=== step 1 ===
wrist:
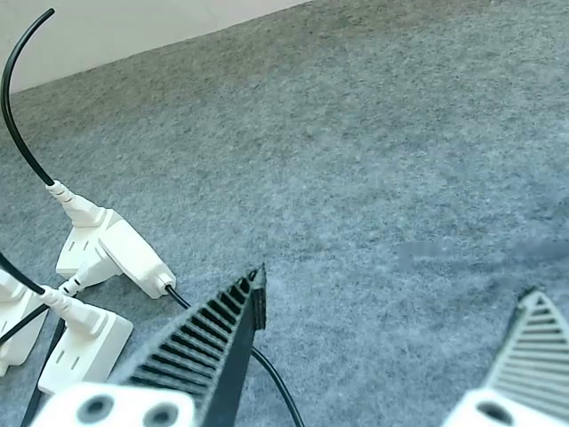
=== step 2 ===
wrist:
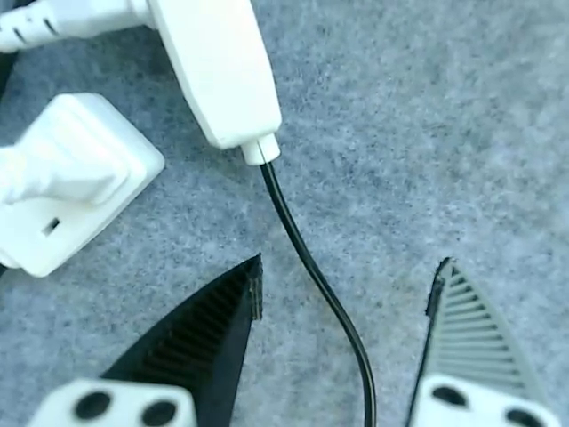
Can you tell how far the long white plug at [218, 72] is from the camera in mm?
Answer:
~92 millimetres
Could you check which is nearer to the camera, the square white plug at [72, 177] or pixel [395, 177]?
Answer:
the square white plug at [72, 177]
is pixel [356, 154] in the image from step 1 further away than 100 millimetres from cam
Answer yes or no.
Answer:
yes
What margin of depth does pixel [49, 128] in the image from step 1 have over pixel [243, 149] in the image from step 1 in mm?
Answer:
~100 millimetres
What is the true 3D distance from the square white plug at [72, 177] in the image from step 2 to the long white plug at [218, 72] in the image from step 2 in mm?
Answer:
~40 millimetres
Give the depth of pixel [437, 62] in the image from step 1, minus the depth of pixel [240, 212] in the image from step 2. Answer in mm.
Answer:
169 millimetres
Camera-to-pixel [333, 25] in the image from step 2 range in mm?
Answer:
~115 millimetres
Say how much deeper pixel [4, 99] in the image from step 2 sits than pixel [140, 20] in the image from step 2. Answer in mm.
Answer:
~22 millimetres
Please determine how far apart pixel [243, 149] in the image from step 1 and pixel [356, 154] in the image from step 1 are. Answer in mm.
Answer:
~87 millimetres
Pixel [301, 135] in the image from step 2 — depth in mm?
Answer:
~122 millimetres
